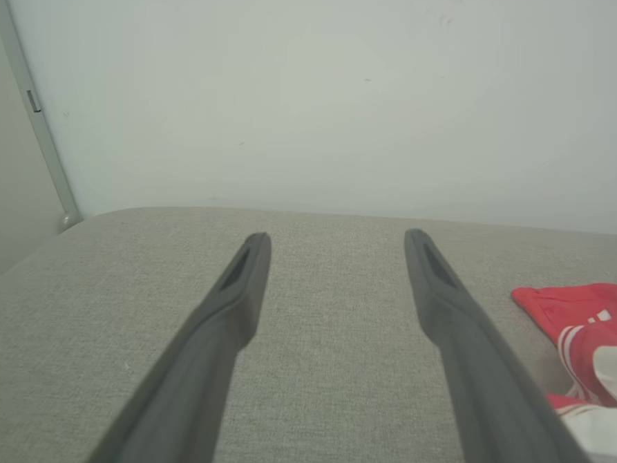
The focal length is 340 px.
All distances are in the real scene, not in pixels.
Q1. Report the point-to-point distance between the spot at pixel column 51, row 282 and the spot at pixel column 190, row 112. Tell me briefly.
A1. 344 millimetres or so.

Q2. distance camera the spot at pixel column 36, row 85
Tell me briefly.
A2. Around 598 millimetres.

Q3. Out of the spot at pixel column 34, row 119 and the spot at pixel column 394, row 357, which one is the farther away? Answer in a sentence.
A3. The farther one is the spot at pixel column 34, row 119.

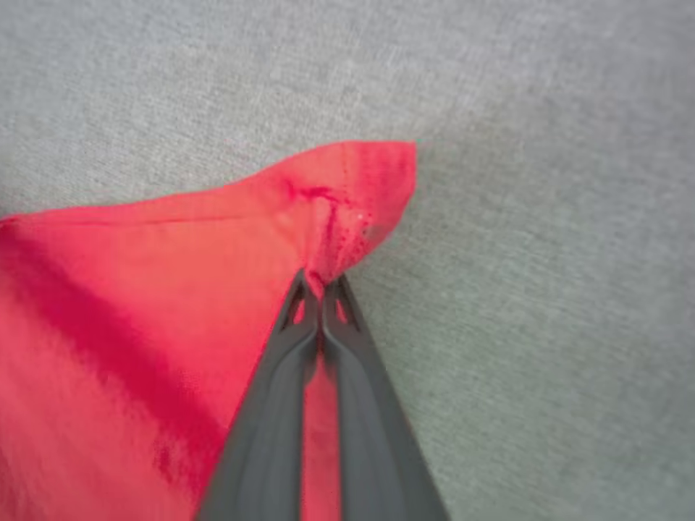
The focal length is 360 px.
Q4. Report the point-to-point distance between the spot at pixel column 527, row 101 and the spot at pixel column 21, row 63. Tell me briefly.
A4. 229 millimetres or so.

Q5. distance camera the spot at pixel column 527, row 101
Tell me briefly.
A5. Around 123 millimetres.

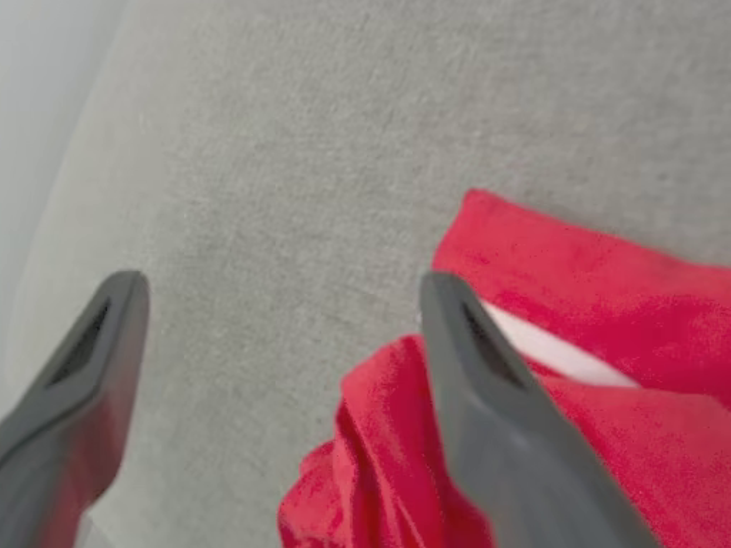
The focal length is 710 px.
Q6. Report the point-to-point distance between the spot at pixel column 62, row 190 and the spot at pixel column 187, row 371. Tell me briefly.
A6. 276 millimetres or so.

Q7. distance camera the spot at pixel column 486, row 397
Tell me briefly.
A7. Around 82 millimetres.

